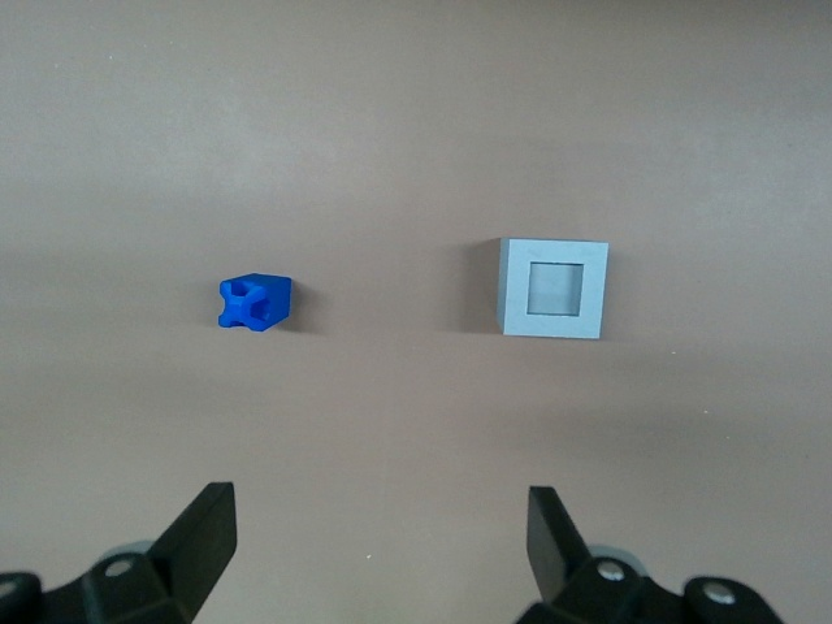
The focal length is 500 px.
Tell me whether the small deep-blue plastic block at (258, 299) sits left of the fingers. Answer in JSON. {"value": true}
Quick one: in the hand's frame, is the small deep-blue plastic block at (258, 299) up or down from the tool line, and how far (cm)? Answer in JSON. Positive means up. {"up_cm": 2.4}
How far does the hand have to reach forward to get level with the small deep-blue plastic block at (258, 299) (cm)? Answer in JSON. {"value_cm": 32.4}
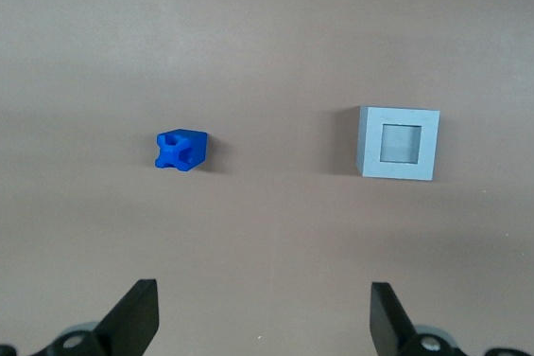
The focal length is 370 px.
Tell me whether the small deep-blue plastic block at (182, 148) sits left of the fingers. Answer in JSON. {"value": true}
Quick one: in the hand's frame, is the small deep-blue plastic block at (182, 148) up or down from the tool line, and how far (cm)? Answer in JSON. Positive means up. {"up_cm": 2.2}
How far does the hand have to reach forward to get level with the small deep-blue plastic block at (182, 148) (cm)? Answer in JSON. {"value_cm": 32.3}
